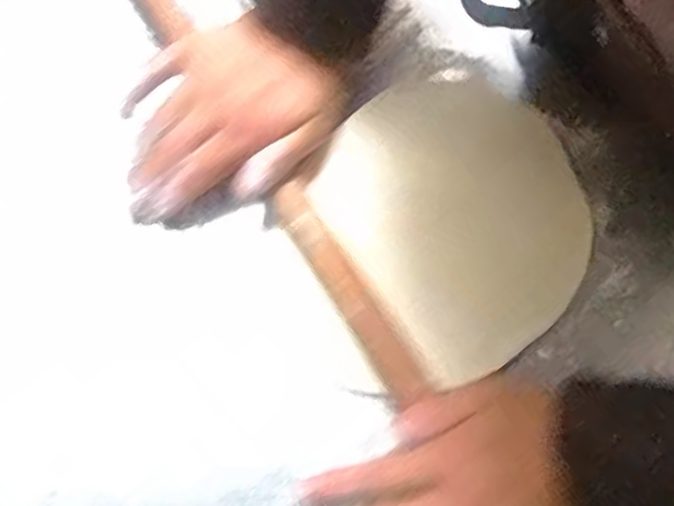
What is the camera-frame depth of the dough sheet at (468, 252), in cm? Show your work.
Edge pixels: (379, 94), (543, 334)
Actual size across the view: about 18.9 cm
Size in pixels = sqrt((543 - 379)^2 + (334 - 94)^2) = 291 px
Focal length: about 710 px
Distance = focal length * actual size / size in pixels = 710 * 18.9 / 291 = 46.1 cm
